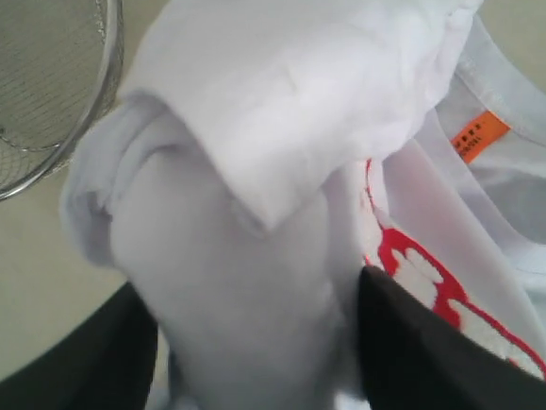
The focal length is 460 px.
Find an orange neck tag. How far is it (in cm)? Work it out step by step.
Pixel: (479, 136)
Edge pixels: (458, 152), (498, 118)
Size in the image = √((498 - 458)² + (152 - 118)²) = 52 px
Real size ≈ 2.7 cm
Depth = focal length × real size / size in the image = 460 × 2.7 / 52 = 23.9 cm
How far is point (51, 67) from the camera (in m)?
0.346
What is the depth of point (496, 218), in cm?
24.1
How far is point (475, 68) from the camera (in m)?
0.258
